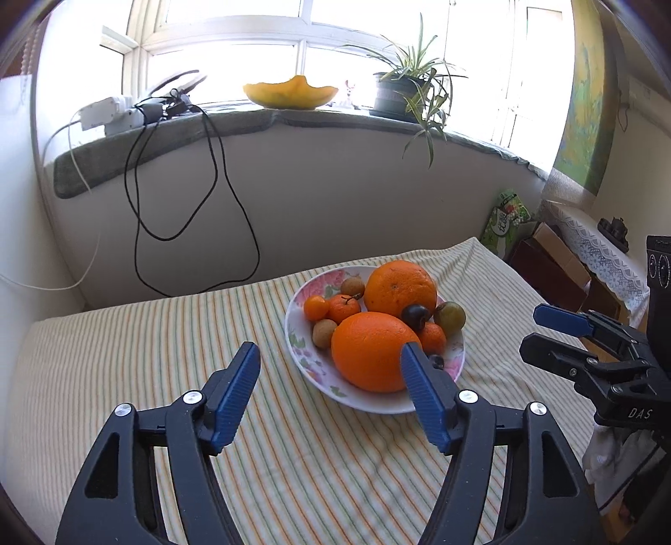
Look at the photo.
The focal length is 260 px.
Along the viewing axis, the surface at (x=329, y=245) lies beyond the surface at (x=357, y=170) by 0.089 metres.
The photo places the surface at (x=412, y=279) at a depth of 0.234 metres.
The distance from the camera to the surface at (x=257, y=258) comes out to 0.507 metres.
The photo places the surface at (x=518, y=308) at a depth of 0.313 metres.
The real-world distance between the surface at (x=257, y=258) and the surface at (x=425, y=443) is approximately 0.442 metres.
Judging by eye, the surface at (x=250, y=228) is 0.464 metres from the camera.
